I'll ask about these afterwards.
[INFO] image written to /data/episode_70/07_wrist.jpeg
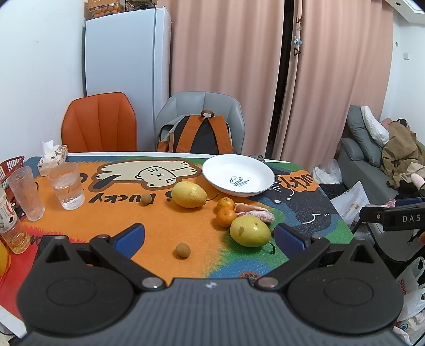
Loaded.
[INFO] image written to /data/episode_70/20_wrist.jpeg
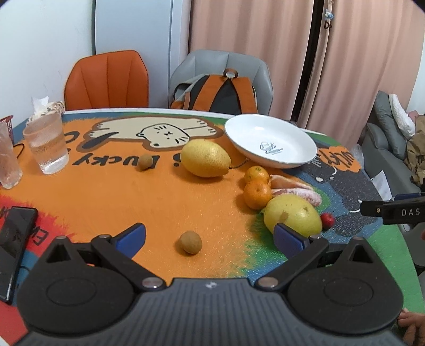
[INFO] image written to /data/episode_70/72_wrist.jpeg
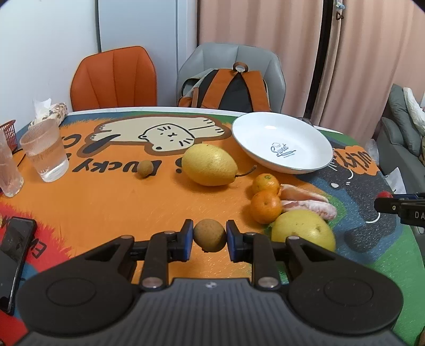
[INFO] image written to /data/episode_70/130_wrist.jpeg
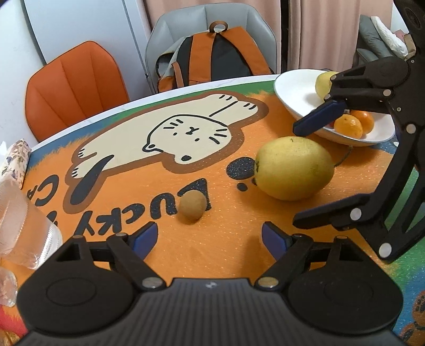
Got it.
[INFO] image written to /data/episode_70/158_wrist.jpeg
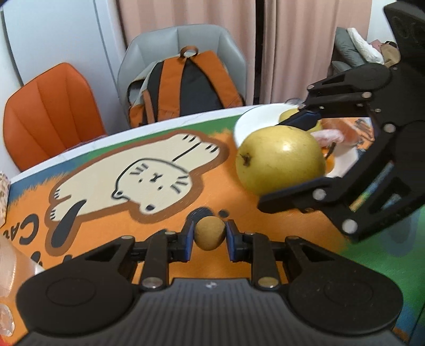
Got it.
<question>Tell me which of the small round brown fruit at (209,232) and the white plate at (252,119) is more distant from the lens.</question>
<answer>The white plate</answer>
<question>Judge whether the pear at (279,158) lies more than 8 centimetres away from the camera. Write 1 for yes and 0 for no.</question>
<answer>1</answer>
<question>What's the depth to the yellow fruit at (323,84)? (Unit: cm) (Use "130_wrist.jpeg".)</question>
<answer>About 24.7 centimetres</answer>
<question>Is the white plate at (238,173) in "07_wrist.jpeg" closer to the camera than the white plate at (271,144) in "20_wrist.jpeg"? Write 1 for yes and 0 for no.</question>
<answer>0</answer>
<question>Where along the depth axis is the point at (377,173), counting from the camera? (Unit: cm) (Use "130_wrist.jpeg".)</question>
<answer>About 19.3 centimetres</answer>
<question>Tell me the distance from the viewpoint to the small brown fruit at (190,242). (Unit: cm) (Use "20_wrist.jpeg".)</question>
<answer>About 22.0 centimetres</answer>
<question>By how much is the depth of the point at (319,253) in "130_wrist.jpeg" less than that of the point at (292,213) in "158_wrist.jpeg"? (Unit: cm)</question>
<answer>15.4 centimetres</answer>
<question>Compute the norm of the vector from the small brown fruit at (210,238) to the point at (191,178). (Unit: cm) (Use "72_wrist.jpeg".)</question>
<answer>About 15.8 centimetres</answer>
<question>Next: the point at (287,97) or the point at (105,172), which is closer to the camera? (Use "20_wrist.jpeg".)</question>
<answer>The point at (105,172)</answer>
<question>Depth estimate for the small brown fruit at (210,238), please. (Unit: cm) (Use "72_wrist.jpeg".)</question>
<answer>About 13.8 centimetres</answer>
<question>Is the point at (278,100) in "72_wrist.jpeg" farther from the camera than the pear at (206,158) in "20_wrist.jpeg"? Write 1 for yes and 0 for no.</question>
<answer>1</answer>
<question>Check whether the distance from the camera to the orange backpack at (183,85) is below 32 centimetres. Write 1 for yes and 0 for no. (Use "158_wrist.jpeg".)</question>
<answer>0</answer>
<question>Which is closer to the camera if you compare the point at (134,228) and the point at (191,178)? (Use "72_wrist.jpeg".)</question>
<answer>The point at (134,228)</answer>
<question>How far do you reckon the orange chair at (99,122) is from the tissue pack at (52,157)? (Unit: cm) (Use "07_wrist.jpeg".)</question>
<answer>About 61.2 centimetres</answer>
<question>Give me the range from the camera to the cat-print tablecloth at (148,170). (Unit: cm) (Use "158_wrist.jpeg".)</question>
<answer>About 30.8 centimetres</answer>
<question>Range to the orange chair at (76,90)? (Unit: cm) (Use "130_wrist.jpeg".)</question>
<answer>About 67.9 centimetres</answer>
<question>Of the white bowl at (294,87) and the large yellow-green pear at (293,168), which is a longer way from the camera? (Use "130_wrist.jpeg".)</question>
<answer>The white bowl</answer>
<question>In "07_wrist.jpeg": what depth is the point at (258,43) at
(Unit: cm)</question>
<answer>About 135.7 centimetres</answer>
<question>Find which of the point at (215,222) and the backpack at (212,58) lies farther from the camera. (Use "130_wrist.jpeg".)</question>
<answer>The backpack at (212,58)</answer>
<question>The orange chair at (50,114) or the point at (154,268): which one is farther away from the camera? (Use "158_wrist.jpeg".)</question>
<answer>The orange chair at (50,114)</answer>
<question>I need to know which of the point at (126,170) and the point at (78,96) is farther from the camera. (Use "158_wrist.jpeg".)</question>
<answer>The point at (78,96)</answer>
